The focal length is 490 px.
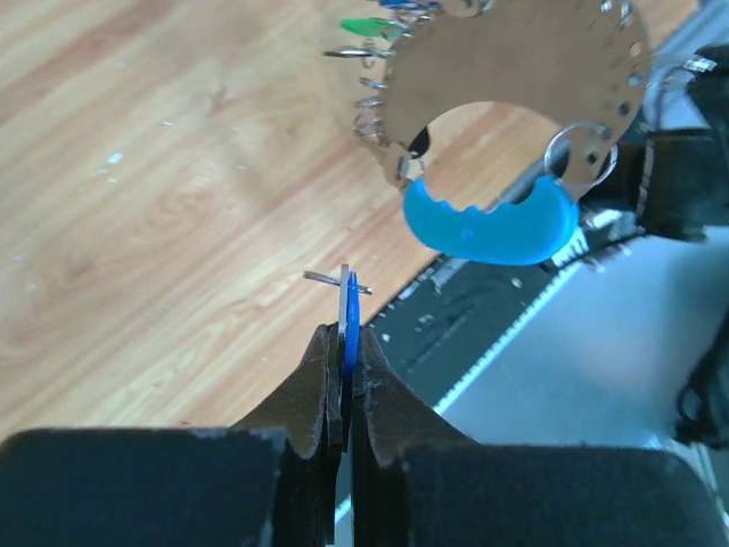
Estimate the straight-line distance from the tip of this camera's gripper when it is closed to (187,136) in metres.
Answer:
0.22

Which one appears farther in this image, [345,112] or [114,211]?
[345,112]

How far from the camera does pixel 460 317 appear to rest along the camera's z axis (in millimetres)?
460

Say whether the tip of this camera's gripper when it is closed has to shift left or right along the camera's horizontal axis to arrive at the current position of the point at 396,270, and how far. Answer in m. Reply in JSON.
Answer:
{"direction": "right", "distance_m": 0.033}

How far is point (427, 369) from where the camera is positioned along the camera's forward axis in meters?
0.45

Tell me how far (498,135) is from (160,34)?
0.29m

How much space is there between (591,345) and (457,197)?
27.6 cm

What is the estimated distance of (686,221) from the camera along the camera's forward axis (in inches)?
15.38

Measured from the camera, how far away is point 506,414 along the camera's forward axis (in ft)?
1.72

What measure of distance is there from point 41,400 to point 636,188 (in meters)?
0.48

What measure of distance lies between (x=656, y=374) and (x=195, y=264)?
623mm

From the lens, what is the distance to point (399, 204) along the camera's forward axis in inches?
15.97

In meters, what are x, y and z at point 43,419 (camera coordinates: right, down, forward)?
(-0.204, 0.093, 0.303)

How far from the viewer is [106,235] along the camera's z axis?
30.0cm

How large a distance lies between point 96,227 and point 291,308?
0.475ft

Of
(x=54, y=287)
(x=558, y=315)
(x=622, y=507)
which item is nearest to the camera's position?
(x=622, y=507)

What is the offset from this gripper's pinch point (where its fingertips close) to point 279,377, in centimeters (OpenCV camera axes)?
(-6.1, 6.3, 23.4)

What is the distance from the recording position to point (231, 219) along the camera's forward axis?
33.8cm

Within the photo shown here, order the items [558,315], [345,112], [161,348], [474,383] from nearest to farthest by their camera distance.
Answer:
1. [161,348]
2. [345,112]
3. [474,383]
4. [558,315]

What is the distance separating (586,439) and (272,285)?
18.44 inches

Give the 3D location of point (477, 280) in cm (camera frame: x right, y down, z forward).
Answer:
(10.5, 0.7, 46.2)

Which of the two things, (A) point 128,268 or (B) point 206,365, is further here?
(B) point 206,365

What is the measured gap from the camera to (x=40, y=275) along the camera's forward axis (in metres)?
0.29

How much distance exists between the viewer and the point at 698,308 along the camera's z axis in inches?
26.97

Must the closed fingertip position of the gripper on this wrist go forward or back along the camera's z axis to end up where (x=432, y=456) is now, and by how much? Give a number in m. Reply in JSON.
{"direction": "back", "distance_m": 0.116}

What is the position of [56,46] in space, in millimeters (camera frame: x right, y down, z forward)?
(-172, -127, 268)

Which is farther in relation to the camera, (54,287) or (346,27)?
(346,27)
